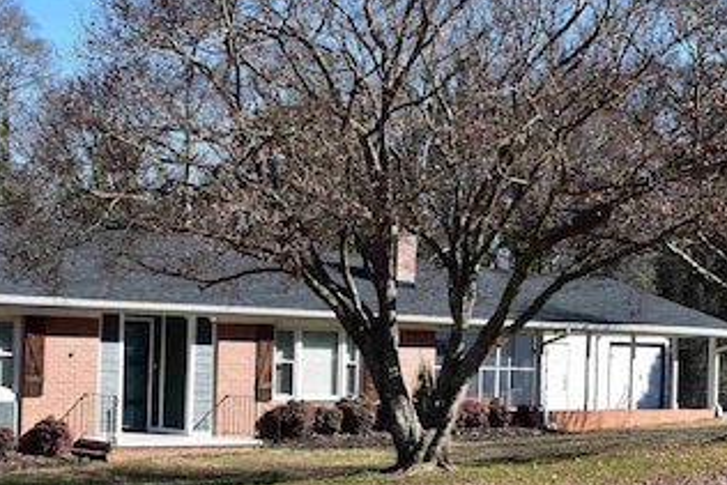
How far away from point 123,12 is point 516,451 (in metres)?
12.8

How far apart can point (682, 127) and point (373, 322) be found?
4575 mm

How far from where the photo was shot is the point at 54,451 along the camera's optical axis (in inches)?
900

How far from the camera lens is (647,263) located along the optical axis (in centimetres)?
5360

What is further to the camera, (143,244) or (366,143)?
(143,244)

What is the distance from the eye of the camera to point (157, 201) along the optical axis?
14991 millimetres

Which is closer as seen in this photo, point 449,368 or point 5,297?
point 449,368

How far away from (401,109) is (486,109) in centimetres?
107

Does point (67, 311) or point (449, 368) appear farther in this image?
point (67, 311)

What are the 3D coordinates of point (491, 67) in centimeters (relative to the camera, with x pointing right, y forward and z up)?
(147, 1621, 203)

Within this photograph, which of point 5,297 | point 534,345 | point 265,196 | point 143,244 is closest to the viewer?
point 265,196

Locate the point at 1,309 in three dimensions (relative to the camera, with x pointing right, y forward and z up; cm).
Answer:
(-628, 2322, -115)

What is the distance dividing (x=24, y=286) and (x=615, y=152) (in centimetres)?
1145

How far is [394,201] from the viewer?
15.2 meters

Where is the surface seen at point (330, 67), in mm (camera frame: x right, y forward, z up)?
(-398, 16084, 2038)

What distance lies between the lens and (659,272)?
177 feet

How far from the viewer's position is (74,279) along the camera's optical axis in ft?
80.2

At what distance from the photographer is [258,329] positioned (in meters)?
27.0

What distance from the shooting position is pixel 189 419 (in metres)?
25.9

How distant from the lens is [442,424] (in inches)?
728

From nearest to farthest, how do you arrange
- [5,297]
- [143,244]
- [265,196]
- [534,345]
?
1. [265,196]
2. [143,244]
3. [5,297]
4. [534,345]

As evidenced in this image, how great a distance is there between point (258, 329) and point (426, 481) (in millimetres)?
10761

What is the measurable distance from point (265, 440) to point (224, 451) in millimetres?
2080
